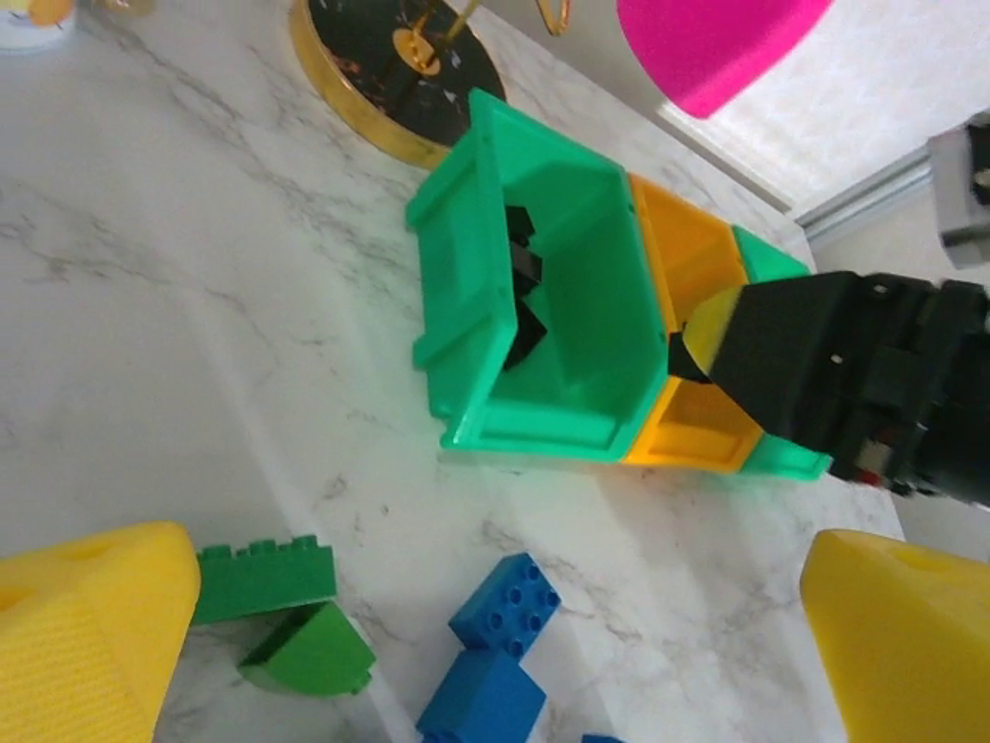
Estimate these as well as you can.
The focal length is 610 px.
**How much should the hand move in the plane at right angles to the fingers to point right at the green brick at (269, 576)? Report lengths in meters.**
left by 0.080 m / down by 0.094 m

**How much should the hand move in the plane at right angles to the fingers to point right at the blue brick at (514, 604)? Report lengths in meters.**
right by 0.007 m / down by 0.158 m

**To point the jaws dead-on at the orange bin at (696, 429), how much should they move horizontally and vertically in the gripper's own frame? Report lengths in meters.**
right by 0.122 m / down by 0.147 m

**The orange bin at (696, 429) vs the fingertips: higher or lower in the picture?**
higher

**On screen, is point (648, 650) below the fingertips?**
yes

